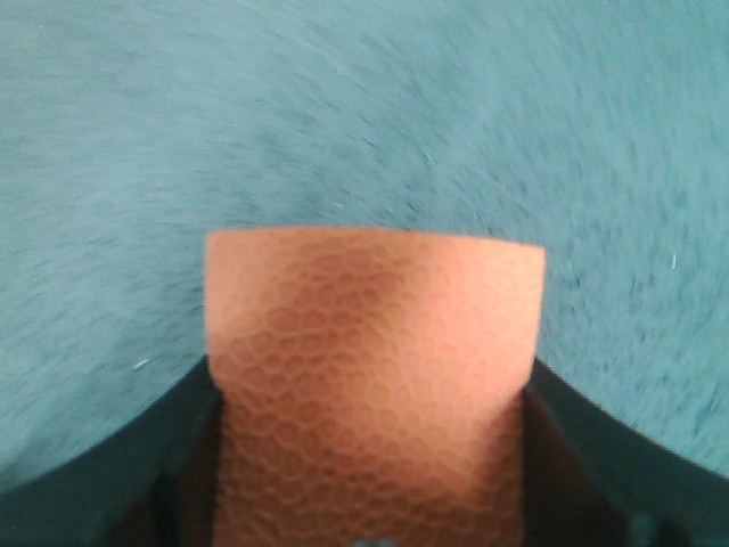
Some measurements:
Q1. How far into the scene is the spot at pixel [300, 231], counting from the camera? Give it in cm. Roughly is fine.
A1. It's 9 cm away.

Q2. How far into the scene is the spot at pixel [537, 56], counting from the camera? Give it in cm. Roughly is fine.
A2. It's 26 cm away.

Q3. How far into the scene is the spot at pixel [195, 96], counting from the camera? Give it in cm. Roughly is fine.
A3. It's 25 cm away.

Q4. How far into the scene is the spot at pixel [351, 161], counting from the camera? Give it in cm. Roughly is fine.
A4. It's 25 cm away.

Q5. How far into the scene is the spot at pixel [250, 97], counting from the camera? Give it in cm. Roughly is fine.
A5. It's 25 cm away.

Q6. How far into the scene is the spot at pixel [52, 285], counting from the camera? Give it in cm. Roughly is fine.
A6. It's 24 cm away.

